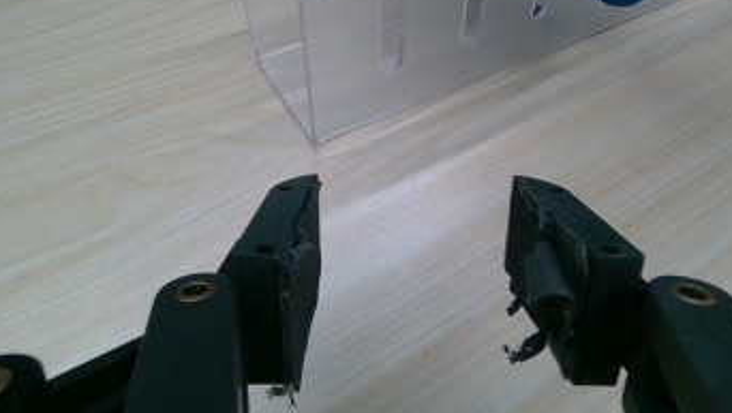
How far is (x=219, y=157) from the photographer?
0.19 m

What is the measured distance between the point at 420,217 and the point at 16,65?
0.21 m

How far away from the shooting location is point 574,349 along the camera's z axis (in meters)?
0.08

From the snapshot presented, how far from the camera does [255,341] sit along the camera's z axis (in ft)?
0.25

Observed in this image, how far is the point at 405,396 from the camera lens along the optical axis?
0.14 metres

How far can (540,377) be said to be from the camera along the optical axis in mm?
142

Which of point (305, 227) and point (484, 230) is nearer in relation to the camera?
point (305, 227)

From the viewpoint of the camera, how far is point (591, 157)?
0.635 feet

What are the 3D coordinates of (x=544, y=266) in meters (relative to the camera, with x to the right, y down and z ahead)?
(0.032, 0.011, 0.084)

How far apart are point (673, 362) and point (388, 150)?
145 millimetres

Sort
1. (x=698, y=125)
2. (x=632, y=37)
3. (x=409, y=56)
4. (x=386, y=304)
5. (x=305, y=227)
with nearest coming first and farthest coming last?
(x=305, y=227)
(x=386, y=304)
(x=409, y=56)
(x=698, y=125)
(x=632, y=37)

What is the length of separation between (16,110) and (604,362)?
9.51 inches

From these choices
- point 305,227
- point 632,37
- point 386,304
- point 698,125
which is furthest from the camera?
point 632,37

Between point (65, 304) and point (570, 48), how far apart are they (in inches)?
9.79

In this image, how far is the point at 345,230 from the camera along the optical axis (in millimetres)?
172

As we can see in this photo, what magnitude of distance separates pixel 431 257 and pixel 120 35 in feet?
0.64

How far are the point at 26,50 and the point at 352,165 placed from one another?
177 millimetres

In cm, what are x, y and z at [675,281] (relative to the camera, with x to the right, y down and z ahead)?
(4.6, 1.1, 6.8)

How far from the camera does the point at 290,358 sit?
78 millimetres

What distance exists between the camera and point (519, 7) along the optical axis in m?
0.19

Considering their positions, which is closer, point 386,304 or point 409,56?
point 386,304

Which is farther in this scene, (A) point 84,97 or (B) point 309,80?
(A) point 84,97

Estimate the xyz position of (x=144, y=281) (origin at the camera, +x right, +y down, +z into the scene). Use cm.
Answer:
(-7.5, 2.5, 15.9)
